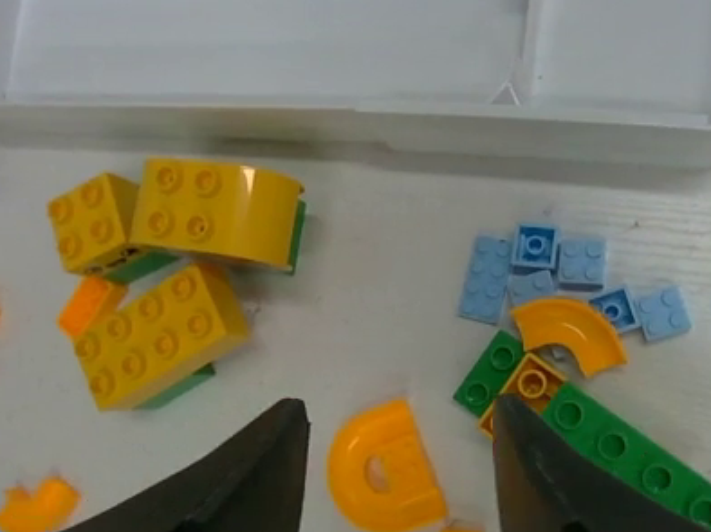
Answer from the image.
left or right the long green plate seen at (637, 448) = Right.
